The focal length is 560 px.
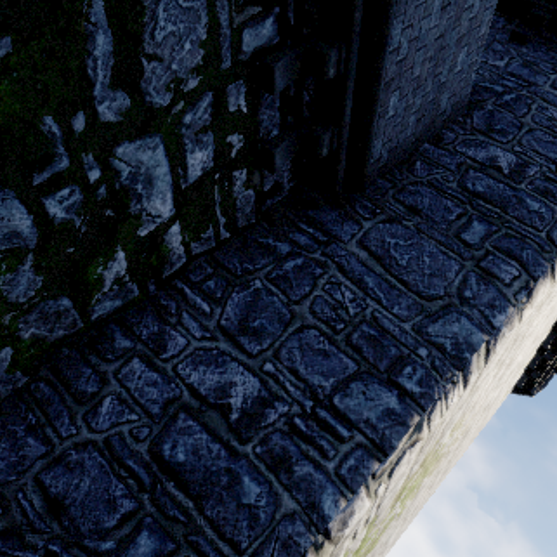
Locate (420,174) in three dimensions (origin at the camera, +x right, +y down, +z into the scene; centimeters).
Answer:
(194, -142, 736)

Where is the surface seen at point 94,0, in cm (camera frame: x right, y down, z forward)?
(-124, -189, 370)

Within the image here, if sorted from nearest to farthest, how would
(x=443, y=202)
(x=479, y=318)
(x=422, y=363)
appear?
(x=422, y=363) < (x=479, y=318) < (x=443, y=202)

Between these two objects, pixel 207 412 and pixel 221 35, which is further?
pixel 207 412

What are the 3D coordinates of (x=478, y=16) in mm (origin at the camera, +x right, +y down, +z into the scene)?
(2551, -3347, 6755)

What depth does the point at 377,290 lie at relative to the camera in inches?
241

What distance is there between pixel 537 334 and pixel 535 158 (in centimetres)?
375

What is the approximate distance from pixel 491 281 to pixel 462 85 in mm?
3124

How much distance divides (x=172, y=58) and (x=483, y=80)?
6309mm

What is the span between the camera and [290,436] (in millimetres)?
5110

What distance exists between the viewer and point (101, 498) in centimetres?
479

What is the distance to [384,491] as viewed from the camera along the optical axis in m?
5.45

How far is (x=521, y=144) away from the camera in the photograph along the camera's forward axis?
306 inches

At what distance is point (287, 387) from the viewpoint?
541cm

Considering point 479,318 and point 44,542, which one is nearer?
point 44,542

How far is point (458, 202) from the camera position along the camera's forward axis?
23.0 feet

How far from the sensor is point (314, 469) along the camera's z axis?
4.92m

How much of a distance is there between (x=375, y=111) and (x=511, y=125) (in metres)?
3.09

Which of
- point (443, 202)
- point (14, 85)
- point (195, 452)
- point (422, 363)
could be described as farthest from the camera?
point (443, 202)

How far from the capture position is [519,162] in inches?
297

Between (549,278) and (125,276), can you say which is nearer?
(125,276)

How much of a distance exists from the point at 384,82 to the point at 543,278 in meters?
2.98

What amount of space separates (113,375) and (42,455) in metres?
0.89
